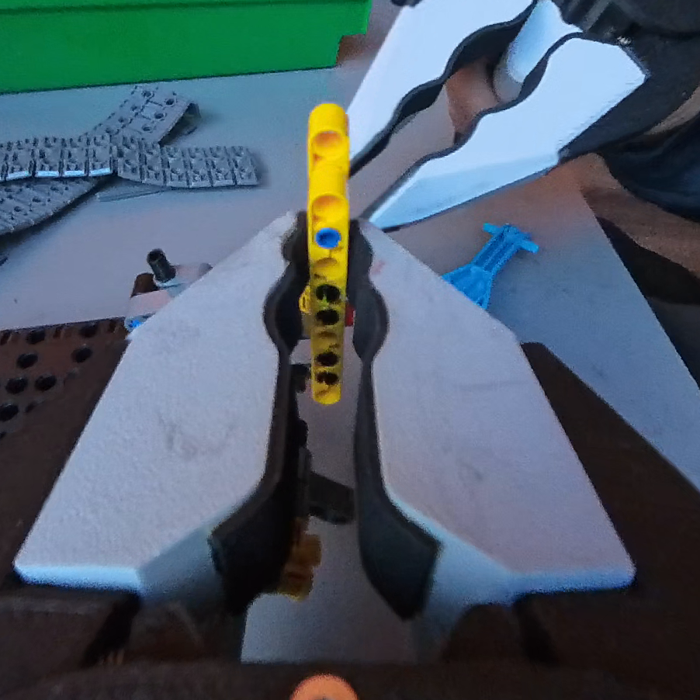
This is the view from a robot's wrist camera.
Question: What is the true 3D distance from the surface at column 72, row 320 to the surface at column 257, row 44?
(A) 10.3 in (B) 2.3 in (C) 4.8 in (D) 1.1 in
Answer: A

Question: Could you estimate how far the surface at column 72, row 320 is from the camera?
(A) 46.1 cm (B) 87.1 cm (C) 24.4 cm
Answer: C

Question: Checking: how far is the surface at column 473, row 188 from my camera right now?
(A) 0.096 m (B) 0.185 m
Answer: B

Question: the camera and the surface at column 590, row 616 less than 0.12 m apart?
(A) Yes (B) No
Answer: A

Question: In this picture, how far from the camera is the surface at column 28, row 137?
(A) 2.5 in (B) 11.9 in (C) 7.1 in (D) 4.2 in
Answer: B

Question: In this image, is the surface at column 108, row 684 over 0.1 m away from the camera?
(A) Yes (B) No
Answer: B

